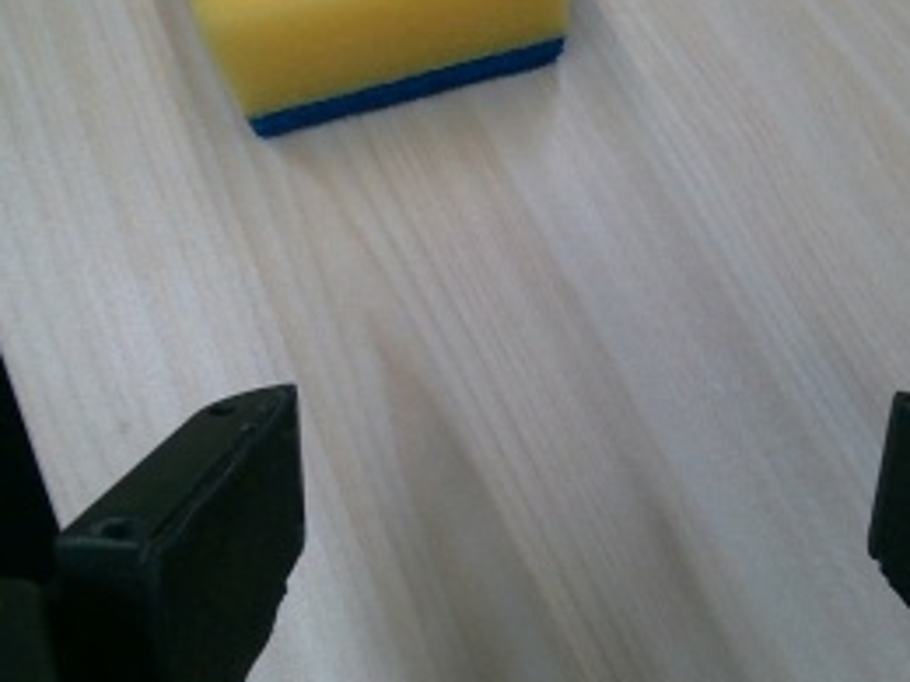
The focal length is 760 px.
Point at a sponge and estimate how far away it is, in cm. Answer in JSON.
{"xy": [348, 29], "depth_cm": 13.6}
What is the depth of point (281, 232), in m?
0.155
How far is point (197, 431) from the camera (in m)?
0.079
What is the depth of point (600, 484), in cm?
14.3
